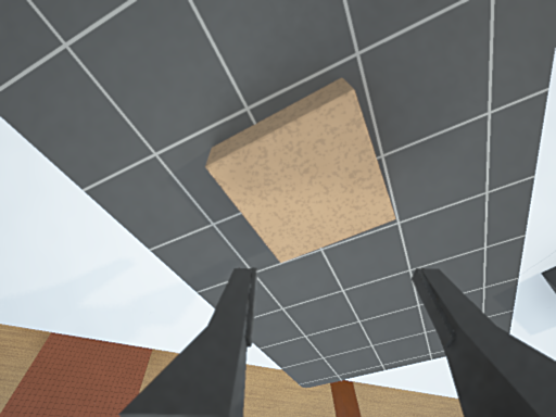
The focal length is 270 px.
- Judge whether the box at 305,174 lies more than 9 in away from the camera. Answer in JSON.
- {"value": false}
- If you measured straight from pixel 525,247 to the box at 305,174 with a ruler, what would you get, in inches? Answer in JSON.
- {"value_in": 7.6}
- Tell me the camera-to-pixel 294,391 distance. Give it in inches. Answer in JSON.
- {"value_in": 89.7}
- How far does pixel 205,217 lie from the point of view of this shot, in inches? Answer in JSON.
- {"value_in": 6.8}
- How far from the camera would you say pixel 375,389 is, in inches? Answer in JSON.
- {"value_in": 92.0}
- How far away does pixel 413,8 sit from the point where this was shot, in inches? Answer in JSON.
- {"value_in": 4.4}
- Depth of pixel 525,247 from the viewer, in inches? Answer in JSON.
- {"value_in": 8.0}
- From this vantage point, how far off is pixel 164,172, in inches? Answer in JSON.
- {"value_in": 5.9}
